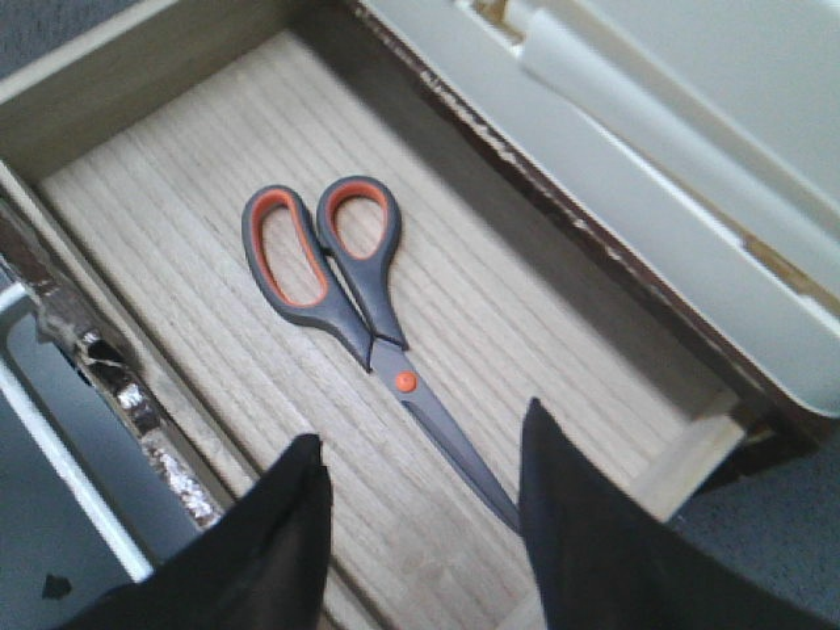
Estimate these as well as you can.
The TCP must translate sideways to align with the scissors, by 24 mm to the left.
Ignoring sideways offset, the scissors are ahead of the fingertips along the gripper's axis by 172 mm.
